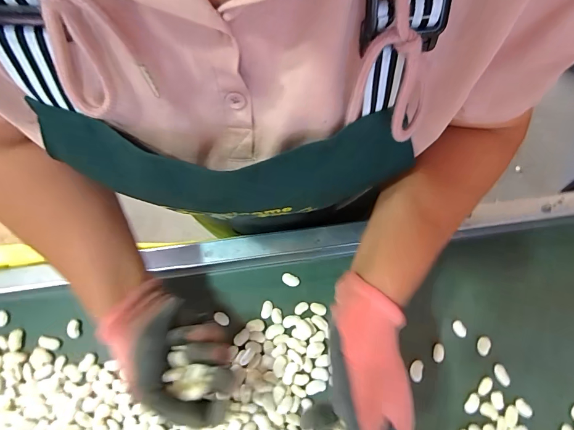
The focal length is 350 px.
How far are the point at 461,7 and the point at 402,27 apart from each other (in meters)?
0.036

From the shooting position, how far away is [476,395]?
0.370 m

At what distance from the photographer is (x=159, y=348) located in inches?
13.05

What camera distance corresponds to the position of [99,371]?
409 millimetres

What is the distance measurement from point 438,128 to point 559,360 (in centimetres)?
33.4

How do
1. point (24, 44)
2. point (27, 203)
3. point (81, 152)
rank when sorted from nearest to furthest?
point (24, 44) < point (81, 152) < point (27, 203)

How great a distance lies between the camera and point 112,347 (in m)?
0.329

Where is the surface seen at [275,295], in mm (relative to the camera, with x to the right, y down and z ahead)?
(-13, 97, 425)

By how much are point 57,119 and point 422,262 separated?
26.9 centimetres

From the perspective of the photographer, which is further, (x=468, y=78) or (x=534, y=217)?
(x=534, y=217)

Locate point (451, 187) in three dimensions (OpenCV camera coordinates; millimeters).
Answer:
(135, -22, 277)

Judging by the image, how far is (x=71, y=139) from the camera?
231 millimetres

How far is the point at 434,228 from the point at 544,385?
259 millimetres

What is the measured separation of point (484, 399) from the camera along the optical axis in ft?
1.213

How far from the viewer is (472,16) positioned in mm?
167

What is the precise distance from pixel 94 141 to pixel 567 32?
286mm

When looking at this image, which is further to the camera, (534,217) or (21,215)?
(534,217)

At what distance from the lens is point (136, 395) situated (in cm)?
31.4

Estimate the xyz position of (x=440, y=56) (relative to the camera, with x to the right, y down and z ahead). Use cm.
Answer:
(8.6, -8.8, 18.9)

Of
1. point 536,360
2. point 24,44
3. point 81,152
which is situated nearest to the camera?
point 24,44

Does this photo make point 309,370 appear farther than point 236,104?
Yes

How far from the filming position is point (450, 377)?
382 mm

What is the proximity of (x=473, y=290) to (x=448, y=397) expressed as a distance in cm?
12.3
